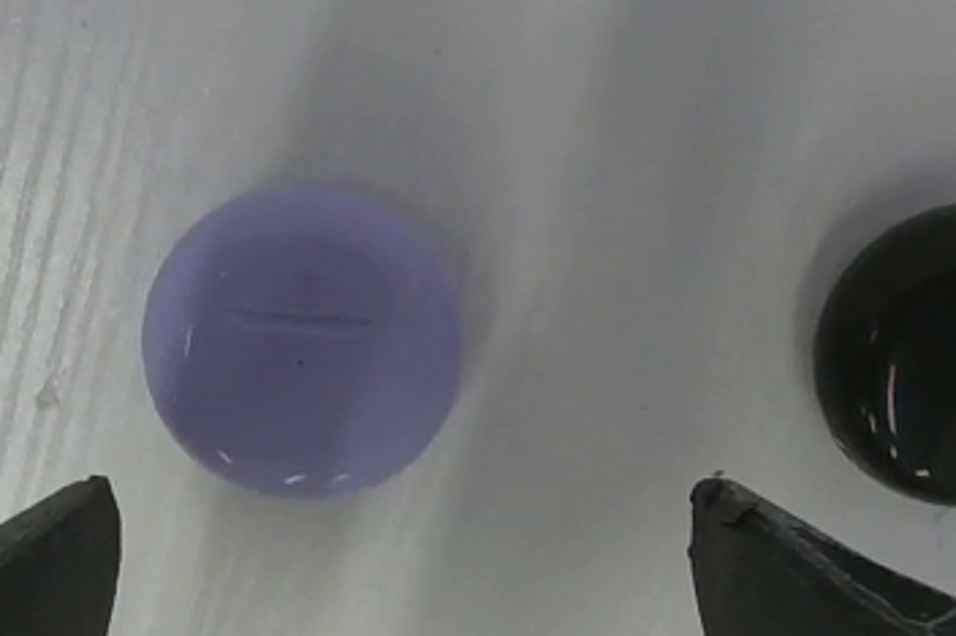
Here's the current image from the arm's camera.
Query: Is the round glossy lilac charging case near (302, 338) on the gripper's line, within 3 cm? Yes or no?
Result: yes
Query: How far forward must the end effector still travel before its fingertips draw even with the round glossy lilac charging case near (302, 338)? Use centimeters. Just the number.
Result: 2.2
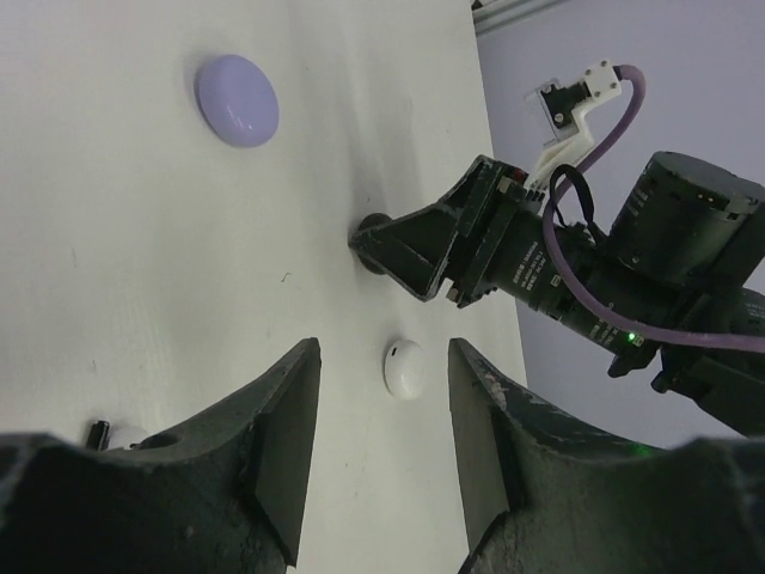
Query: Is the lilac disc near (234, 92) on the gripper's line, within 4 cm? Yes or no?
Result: no
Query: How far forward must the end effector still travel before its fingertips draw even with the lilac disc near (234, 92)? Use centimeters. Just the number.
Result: 15.5
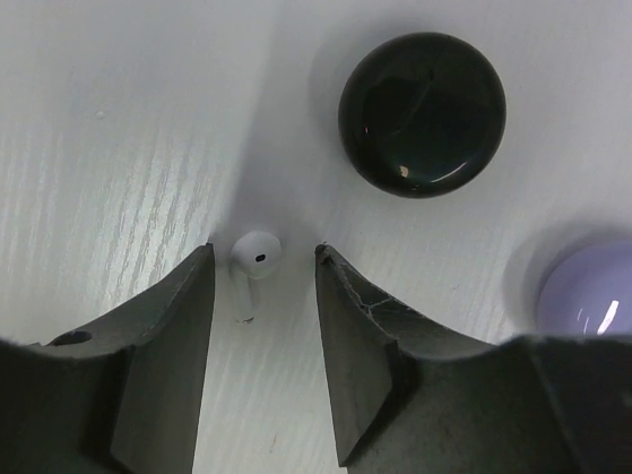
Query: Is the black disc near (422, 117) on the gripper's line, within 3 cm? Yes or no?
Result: no
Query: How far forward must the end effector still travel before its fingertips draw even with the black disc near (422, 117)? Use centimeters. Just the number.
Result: 1.9
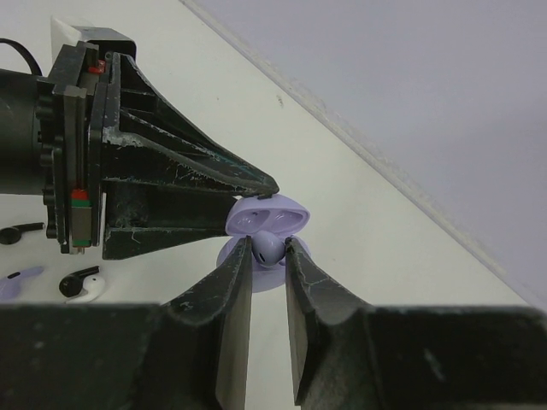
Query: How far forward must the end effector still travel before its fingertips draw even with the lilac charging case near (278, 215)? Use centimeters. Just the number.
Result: 2.0
